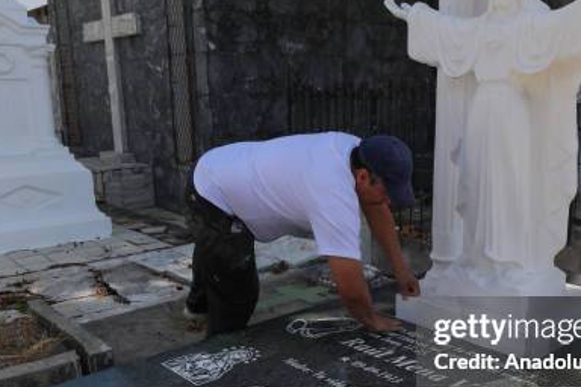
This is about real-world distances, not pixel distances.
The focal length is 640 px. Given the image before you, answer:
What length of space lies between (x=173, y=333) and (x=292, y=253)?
1.56 m

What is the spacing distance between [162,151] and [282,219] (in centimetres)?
519

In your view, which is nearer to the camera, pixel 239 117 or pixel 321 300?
pixel 321 300

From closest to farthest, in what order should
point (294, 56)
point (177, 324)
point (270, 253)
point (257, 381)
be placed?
point (257, 381) → point (177, 324) → point (270, 253) → point (294, 56)

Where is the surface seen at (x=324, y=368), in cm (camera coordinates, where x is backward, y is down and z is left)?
(-257, 71, -14)

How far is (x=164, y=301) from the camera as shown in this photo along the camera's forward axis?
14.4 ft

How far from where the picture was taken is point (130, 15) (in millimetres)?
8144

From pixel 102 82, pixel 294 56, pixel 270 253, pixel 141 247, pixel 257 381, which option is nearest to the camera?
pixel 257 381

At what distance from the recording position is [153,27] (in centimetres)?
779

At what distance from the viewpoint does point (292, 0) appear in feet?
24.3

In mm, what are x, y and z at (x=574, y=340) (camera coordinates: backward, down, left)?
(-2791, 666, -1285)

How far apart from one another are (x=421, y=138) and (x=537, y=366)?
6.44 m

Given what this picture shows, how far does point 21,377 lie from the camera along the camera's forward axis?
100 inches

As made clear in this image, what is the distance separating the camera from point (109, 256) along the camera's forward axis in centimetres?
598

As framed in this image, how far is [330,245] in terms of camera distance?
2576 mm

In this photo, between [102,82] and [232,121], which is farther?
[102,82]

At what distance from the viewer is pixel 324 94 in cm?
709

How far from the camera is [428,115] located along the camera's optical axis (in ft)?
28.6

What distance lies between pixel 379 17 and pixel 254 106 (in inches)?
85.0

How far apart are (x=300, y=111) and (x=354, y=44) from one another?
4.10ft

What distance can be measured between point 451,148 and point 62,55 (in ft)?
28.6

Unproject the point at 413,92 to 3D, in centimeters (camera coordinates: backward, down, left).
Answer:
(-831, -130, -160)

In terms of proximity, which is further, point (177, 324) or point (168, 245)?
point (168, 245)
